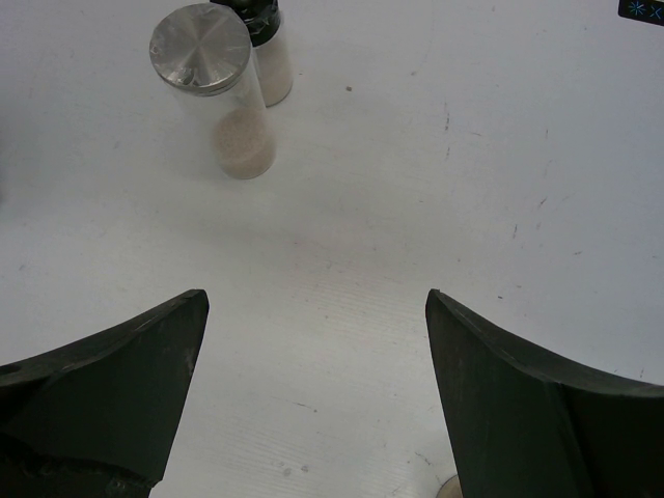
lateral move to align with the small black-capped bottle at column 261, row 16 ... 5.4 cm left
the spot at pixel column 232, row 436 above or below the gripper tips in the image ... below
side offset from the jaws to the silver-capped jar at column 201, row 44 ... 8.4 cm left
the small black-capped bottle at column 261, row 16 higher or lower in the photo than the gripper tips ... higher
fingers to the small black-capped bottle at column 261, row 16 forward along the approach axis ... 28.0 cm
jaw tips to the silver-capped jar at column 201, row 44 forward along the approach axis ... 20.2 cm
